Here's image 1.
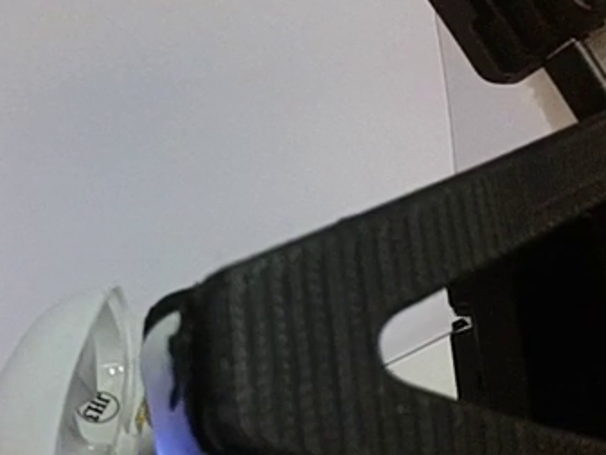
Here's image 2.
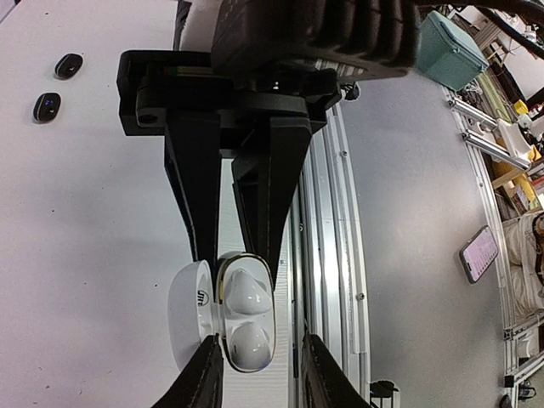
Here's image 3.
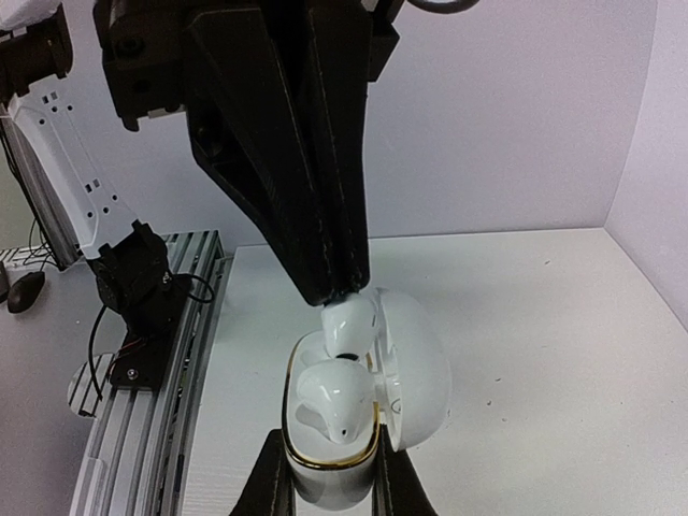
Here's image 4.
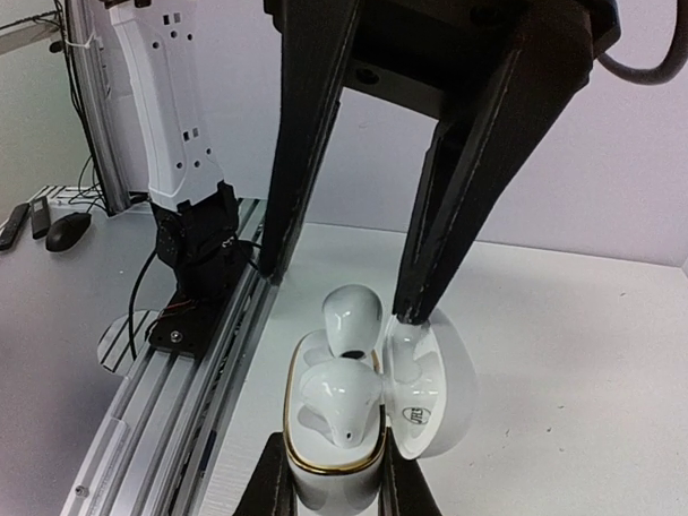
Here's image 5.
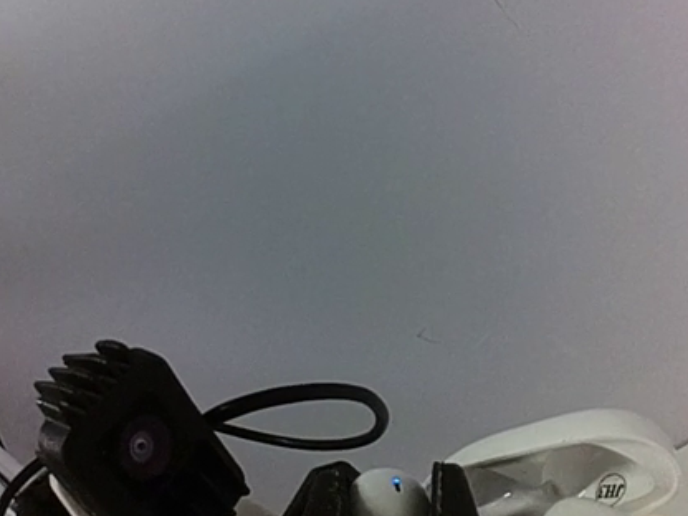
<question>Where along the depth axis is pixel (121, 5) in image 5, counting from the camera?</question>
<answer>Roughly 39.6cm.</answer>
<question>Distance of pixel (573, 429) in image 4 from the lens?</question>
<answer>Estimated at 33.5cm.</answer>
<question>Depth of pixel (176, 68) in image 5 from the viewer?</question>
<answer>About 40.6cm.</answer>
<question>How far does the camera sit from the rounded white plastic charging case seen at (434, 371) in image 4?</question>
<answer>It's about 7.9cm away.</answer>
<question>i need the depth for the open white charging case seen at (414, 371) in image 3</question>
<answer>It's about 7.8cm away.</answer>
